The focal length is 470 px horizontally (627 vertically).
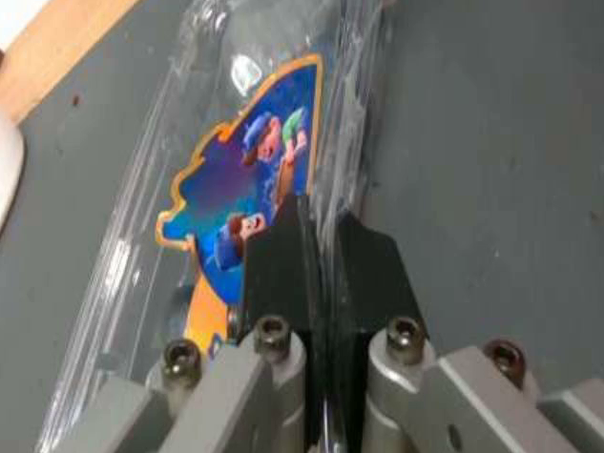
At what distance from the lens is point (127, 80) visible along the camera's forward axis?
29.9 centimetres

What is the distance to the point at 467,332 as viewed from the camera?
0.12 m

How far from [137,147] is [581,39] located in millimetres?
206

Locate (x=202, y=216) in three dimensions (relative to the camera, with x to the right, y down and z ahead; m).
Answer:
(-0.036, -0.002, 0.162)

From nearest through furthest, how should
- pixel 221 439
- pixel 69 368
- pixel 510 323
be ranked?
1. pixel 221 439
2. pixel 510 323
3. pixel 69 368

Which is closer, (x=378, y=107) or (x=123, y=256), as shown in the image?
(x=378, y=107)

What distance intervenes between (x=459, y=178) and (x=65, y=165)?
10.21 inches

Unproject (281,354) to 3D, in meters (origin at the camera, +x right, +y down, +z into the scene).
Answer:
(-0.004, 0.018, 0.087)

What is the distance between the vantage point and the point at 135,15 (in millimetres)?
342

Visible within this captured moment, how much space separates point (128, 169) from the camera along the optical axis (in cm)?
24.5

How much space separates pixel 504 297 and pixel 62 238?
234mm

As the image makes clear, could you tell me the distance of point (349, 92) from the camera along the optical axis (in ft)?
0.53

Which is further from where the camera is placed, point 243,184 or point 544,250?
point 243,184

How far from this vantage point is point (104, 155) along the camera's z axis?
0.883 ft

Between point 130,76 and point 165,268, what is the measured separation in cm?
14.9

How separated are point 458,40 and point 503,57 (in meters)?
0.02

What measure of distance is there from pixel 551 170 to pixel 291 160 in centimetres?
7.5

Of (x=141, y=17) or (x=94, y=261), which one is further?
(x=141, y=17)

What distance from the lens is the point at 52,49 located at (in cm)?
44.3

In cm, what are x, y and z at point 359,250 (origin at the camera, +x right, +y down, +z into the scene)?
(1.4, 0.4, 11.4)

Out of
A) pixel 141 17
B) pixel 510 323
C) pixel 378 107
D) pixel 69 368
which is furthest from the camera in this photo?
pixel 141 17

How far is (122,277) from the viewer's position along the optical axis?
0.681ft

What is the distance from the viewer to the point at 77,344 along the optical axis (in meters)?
0.20
